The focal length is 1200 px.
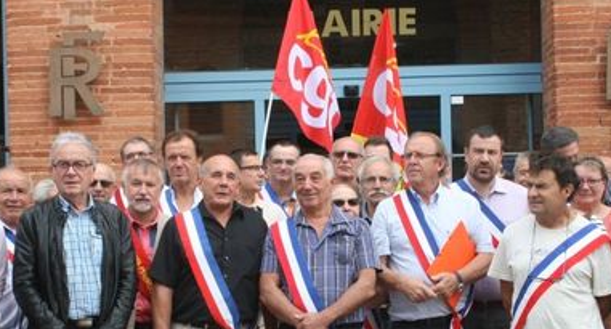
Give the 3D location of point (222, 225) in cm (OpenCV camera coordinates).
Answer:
(-46, 33, 659)

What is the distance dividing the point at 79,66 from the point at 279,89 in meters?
2.31

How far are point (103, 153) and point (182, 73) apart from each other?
1.24 meters

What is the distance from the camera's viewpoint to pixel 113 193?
760 cm

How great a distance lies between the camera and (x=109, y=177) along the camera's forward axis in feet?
24.4

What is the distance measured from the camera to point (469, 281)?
22.0 ft

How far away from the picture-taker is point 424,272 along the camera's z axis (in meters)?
6.67

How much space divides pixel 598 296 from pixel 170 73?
19.1ft

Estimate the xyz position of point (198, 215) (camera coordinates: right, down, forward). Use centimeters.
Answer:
(-59, 28, 657)

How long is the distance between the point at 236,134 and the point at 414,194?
14.1 feet

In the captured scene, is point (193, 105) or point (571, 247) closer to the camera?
point (571, 247)

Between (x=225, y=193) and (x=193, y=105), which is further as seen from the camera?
(x=193, y=105)

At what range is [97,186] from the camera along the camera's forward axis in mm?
7329

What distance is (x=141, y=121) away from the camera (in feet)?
33.6

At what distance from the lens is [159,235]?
22.0ft

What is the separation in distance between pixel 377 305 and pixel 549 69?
434 cm

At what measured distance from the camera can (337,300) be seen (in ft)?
21.1

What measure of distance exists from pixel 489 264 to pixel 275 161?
1721 mm

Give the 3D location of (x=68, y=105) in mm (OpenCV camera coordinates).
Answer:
(-2020, -506, 10178)

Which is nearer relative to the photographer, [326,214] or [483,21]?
[326,214]

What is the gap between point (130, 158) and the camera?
7.57 meters
